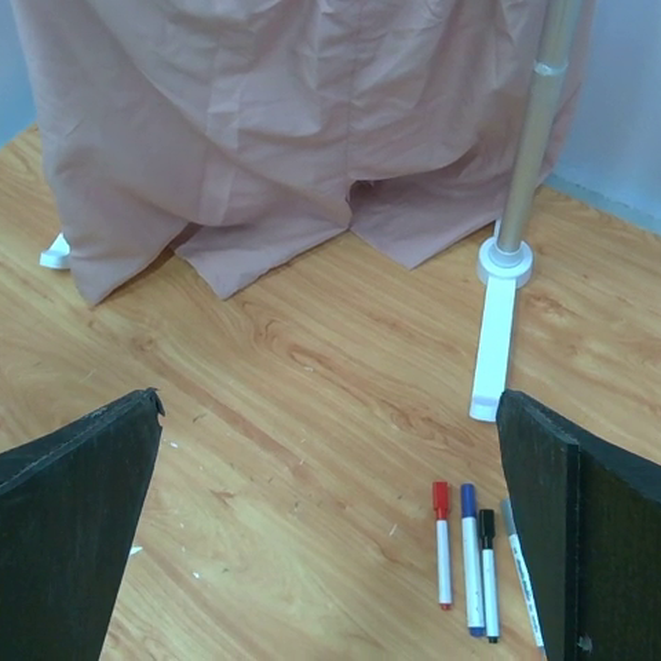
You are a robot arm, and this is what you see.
Prompt: How far is the white pen at pixel [484, 512] laterally from where the fingertips are?
Response: 121 millimetres right

Prompt: how much further does the gripper need to advance to be level with the white pen at pixel [484, 512]
Response: around 129 millimetres

